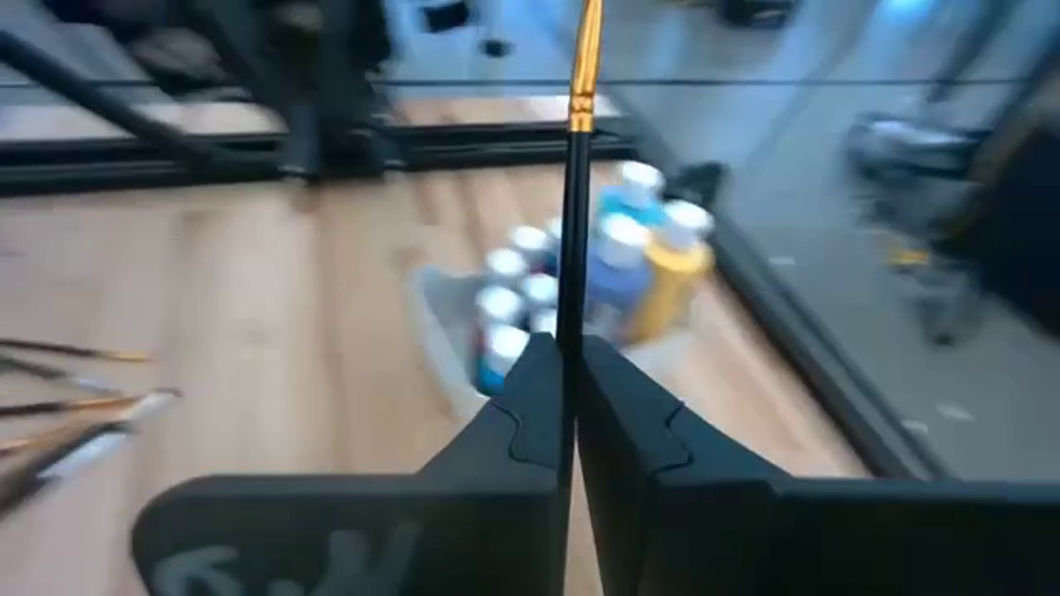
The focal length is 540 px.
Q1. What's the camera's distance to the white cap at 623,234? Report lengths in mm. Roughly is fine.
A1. 327 millimetres

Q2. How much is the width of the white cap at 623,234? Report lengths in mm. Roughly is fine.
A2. 26 millimetres

